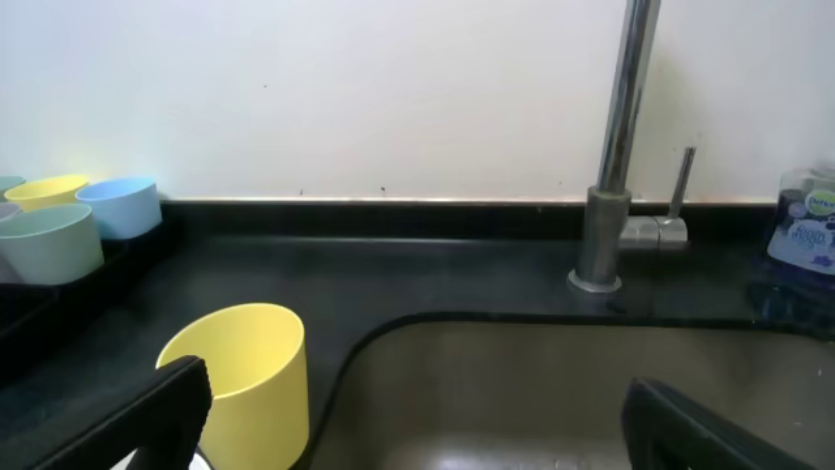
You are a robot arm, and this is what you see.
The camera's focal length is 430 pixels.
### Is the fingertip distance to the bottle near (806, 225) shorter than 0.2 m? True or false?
false

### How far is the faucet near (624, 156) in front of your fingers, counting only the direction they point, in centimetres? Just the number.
24.9

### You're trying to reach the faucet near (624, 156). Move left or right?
right

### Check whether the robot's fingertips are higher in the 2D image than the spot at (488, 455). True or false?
true

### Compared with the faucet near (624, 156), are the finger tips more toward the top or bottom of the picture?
bottom

